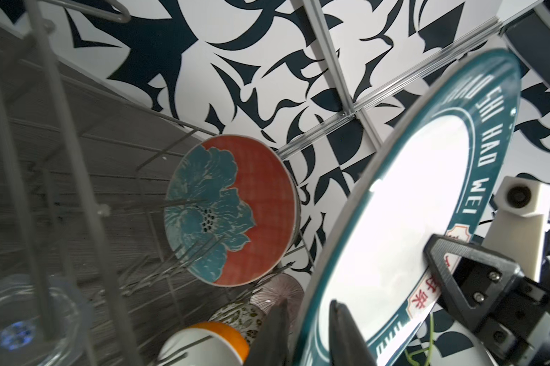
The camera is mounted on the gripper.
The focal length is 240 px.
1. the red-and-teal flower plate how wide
21.2 centimetres
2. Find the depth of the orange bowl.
28.9 centimetres
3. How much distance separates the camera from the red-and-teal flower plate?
37.7 centimetres
